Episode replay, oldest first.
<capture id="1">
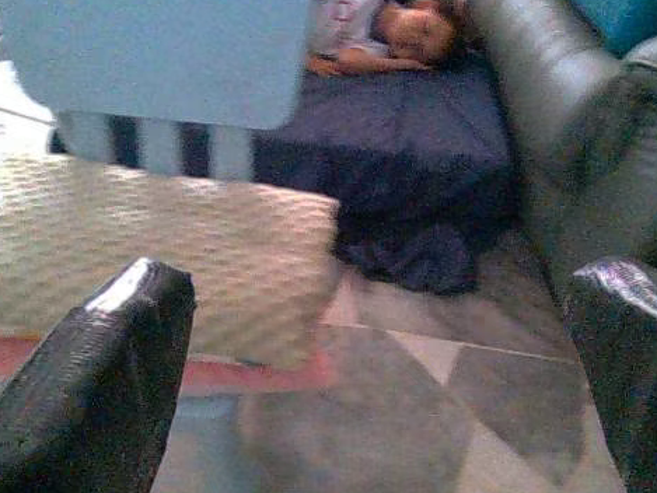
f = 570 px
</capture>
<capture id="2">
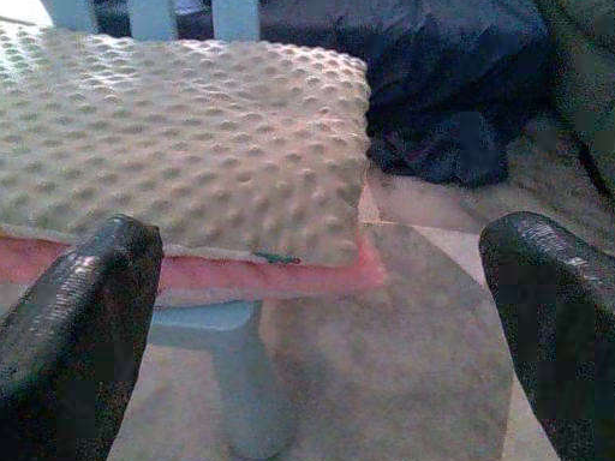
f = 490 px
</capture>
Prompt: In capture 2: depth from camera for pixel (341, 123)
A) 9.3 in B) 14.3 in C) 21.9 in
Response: B

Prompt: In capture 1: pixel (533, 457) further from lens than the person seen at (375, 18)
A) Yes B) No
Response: B

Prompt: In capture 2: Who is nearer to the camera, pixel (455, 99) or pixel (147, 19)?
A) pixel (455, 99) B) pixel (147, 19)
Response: B

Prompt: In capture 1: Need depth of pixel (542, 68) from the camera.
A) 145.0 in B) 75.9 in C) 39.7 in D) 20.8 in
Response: C

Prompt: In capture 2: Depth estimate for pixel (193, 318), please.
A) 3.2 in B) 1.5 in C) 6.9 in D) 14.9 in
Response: D

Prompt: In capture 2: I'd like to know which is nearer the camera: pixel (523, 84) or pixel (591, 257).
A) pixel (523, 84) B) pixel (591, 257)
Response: B

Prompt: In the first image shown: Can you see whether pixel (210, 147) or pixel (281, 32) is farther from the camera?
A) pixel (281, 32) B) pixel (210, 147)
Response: B

